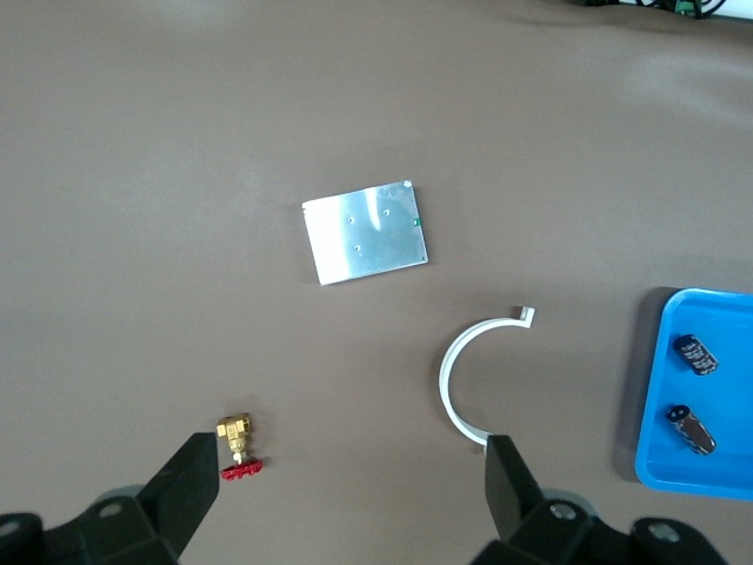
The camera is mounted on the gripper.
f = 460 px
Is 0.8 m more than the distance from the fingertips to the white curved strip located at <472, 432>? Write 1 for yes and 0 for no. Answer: 1
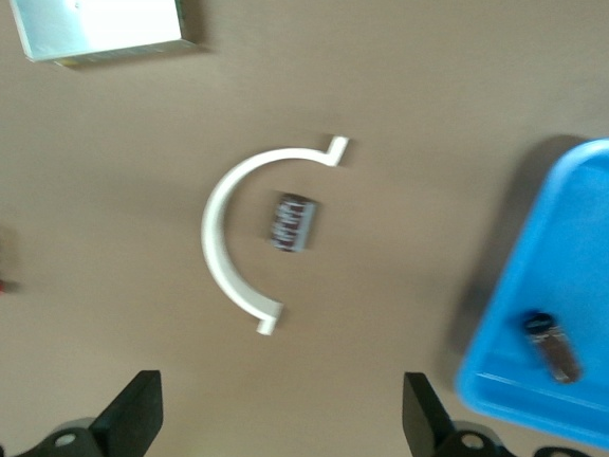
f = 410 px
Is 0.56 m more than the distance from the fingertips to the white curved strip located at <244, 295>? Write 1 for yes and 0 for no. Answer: 1
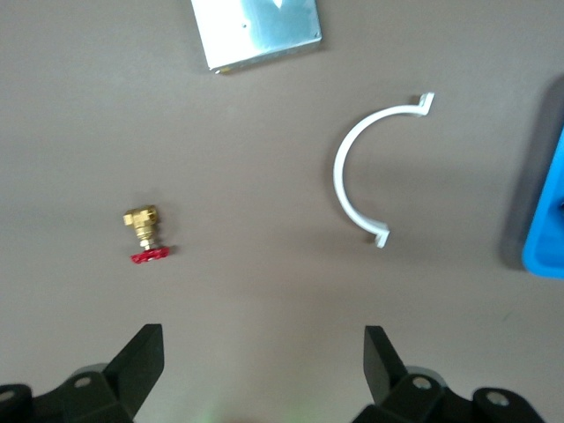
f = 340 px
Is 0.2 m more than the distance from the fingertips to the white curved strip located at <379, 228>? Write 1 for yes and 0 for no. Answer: 0
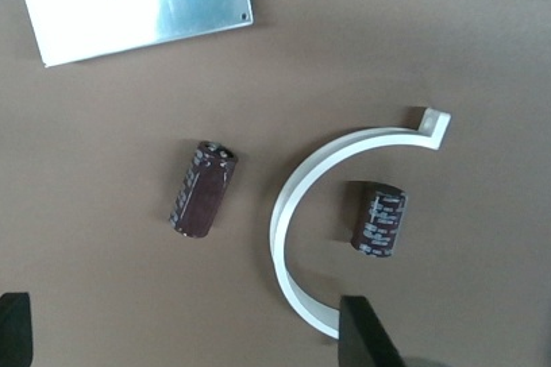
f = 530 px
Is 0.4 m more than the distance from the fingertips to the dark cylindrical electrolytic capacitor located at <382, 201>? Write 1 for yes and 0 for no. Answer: 1
